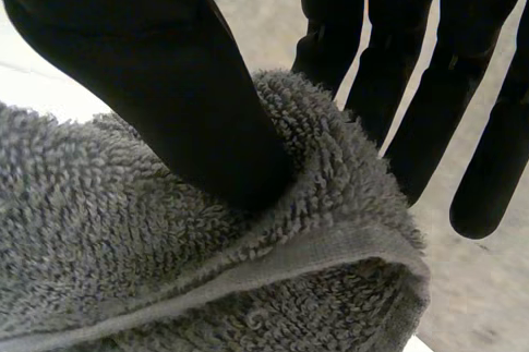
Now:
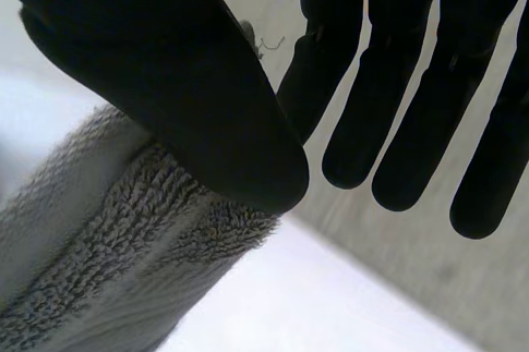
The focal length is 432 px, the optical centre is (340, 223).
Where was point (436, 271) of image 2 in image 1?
[476, 333]
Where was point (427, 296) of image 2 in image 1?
out of view
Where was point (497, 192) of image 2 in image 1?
on the gripper
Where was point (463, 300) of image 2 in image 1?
out of view
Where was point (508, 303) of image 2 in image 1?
out of view
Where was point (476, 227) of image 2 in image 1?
on the gripper
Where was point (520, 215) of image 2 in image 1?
out of view
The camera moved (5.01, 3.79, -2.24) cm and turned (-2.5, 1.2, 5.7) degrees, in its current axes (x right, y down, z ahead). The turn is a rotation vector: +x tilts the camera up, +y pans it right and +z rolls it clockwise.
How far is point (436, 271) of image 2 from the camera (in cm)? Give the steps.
Match in image 1: (476, 333)
Lens distortion: small
Corrected for the turn = (476, 333) rotated by (2.5, -1.2, -5.7) degrees = (474, 299)
Disparity in x = 474 − 436 = 38 px
Pixels from centre = 474 − 340 = 134 px
Depth = (focal length × move right − pixels from centre × move ahead) / disparity = (432 × 5.01 − 134 × (-2.24)) / 38 = (2164.32 − (-300.16)) / 38 = 2464.48 / 38 = 64.9 cm
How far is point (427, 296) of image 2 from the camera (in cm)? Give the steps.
Match in image 1: out of view, so can't triangulate
Depth ≈ 64.6 cm
